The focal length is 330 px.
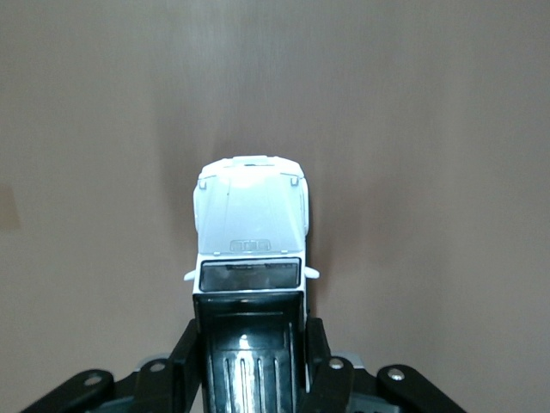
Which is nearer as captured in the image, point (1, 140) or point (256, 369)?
point (256, 369)

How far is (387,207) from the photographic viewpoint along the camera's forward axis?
0.550 feet

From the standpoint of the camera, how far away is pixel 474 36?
15.4cm

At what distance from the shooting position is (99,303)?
178 millimetres

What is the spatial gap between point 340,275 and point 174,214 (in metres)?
0.092

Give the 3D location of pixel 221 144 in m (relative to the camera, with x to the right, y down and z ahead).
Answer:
(-0.028, -0.032, 0.163)

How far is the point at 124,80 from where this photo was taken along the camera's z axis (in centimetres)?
15.9

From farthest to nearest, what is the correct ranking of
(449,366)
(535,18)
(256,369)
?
(449,366), (535,18), (256,369)

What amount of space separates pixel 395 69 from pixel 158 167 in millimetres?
124

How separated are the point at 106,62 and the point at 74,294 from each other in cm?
12.1

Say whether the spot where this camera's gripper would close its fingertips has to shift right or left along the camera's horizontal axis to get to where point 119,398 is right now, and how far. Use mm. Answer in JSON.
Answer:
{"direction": "left", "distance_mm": 41}

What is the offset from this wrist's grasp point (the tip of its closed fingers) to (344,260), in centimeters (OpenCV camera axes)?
(4.5, -3.6, 0.8)

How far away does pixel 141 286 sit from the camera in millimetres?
176

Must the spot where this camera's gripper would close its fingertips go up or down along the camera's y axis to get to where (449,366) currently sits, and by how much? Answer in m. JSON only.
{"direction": "down", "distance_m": 0.024}

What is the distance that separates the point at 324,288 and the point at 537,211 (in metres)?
0.115

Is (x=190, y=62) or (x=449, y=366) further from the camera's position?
(x=449, y=366)

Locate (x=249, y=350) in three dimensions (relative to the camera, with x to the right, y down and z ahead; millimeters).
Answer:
(-11, 55, 131)

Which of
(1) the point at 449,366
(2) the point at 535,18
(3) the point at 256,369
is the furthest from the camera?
(1) the point at 449,366

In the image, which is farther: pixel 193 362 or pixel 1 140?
pixel 1 140

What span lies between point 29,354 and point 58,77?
0.490 feet

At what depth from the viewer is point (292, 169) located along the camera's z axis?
0.467 ft

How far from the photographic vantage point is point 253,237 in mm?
141

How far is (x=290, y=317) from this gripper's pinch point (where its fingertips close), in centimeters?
4.1

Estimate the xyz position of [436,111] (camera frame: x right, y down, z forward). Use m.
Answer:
(0.077, -0.048, 0.160)

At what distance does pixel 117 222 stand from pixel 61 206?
0.030 metres

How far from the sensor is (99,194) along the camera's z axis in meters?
0.168

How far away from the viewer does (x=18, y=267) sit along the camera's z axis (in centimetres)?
17.5
